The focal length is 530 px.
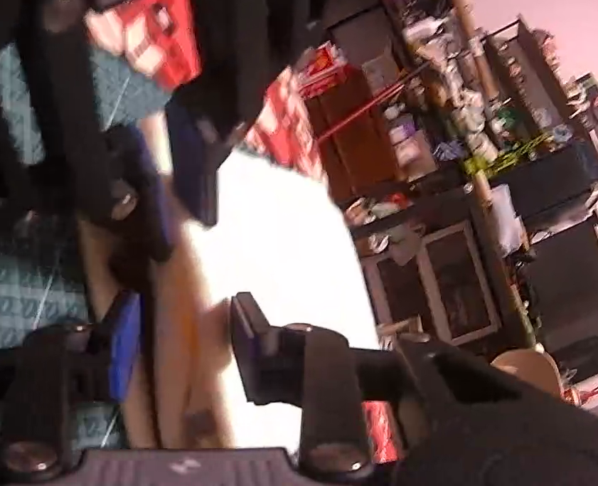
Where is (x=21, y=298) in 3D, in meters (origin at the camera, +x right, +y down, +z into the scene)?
(-0.075, 0.017, 0.131)

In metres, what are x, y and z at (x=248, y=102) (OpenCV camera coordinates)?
(-0.012, -0.034, 0.124)

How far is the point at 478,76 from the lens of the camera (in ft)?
7.11

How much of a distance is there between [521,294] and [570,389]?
1.799 ft

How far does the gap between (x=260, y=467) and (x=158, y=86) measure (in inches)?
9.26

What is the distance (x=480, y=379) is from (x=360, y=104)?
6.897ft

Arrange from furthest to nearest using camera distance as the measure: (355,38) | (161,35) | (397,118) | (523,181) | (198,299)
(355,38) → (397,118) → (523,181) → (161,35) → (198,299)

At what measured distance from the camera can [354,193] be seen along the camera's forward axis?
80.79 inches

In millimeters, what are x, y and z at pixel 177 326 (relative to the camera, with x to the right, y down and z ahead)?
(-35, 25, 150)

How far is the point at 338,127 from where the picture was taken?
1978 millimetres

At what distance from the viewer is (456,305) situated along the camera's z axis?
2.09 meters

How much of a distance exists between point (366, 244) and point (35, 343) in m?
1.94

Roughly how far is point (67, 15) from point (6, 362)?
5.8cm

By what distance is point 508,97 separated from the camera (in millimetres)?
2185

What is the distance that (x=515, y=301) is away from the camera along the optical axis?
1691 millimetres

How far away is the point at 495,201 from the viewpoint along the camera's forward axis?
1753mm

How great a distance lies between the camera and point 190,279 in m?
0.15

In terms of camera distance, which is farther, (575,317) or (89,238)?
(575,317)

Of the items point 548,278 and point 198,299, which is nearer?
point 198,299

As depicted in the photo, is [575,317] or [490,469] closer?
[490,469]

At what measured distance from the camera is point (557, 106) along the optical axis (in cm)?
212.4

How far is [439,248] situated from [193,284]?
6.818 feet

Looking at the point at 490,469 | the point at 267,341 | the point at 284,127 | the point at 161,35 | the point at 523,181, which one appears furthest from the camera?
the point at 523,181
